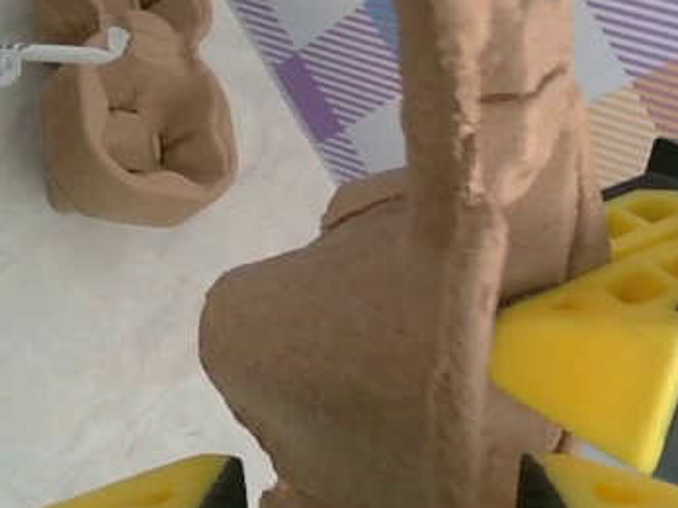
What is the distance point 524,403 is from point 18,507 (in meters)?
0.344

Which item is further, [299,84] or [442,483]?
[299,84]

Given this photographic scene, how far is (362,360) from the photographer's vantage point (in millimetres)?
99

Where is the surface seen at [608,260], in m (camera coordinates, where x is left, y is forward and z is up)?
(-0.055, 0.155, -0.001)

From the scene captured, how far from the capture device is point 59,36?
1.521 ft

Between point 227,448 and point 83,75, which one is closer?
point 83,75

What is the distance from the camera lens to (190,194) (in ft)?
1.470

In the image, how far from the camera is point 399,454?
99 millimetres

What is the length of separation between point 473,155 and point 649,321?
0.231 ft

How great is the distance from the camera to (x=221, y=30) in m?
0.651

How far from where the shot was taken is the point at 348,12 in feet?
2.295

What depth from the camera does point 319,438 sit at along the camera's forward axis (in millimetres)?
110

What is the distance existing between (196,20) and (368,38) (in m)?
0.237

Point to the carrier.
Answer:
[407,26]

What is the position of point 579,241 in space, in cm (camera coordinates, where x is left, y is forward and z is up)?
(-4.8, 15.1, 0.3)

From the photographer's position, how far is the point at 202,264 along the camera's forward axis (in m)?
0.551

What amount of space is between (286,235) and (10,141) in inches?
8.81

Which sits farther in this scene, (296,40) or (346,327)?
(296,40)
